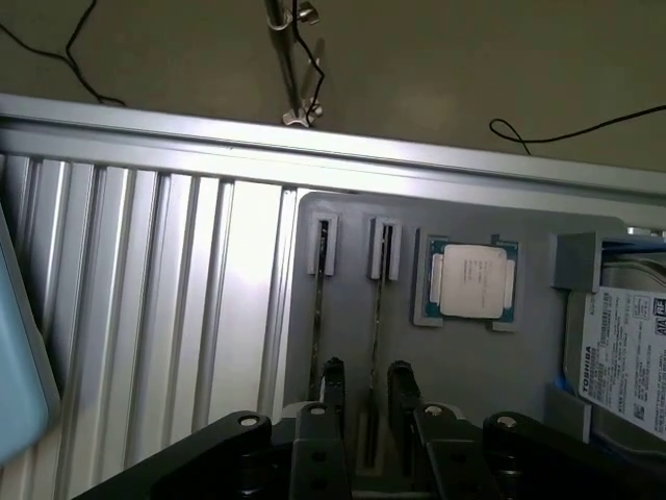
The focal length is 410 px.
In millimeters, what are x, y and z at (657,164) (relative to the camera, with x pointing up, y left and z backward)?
(257, -921, -1148)

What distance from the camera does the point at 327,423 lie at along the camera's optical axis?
3.94 inches

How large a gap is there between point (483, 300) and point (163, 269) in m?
0.19

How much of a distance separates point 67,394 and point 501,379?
267 mm

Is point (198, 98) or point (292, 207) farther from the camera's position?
point (198, 98)

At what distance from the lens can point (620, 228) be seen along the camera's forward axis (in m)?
0.26

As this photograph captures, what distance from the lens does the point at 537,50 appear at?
1.15 meters

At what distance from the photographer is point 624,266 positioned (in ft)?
0.66

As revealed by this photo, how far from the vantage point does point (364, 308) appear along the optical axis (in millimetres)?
248

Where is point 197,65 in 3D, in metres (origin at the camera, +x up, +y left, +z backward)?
(0.517, 0.368, -1.109)

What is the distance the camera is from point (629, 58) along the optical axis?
3.797 ft

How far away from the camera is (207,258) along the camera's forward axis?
0.26 metres

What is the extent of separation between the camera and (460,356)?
0.816ft

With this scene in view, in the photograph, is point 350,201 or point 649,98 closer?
point 350,201

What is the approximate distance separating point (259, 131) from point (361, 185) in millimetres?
72

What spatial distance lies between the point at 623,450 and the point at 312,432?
18.1 centimetres

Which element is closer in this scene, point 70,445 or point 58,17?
point 70,445

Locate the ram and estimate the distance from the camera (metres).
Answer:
[377,323], 0.246 metres
